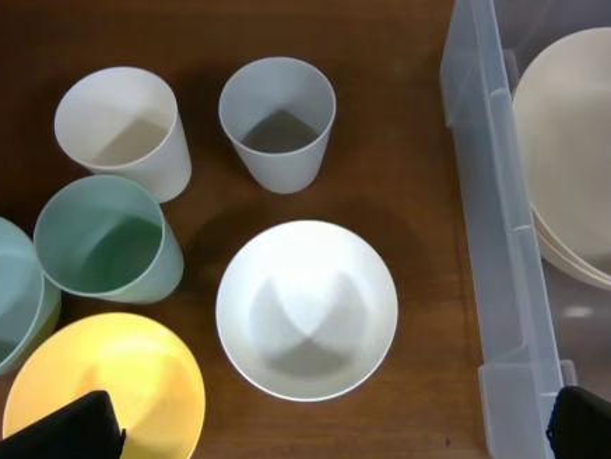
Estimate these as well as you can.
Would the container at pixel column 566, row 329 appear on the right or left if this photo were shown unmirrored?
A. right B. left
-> A. right
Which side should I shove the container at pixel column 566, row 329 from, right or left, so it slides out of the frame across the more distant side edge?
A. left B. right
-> B. right
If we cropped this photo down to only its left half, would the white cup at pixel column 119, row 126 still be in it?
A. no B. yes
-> B. yes
